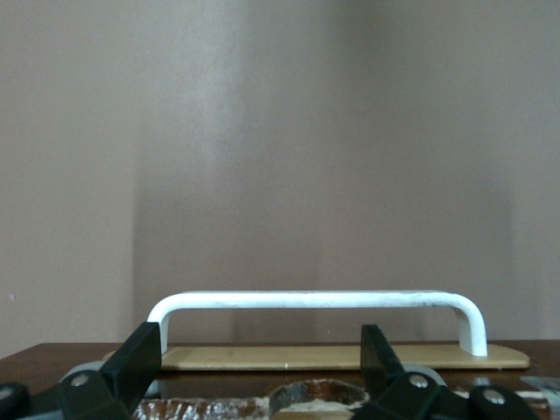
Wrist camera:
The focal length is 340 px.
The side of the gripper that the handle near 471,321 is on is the right.
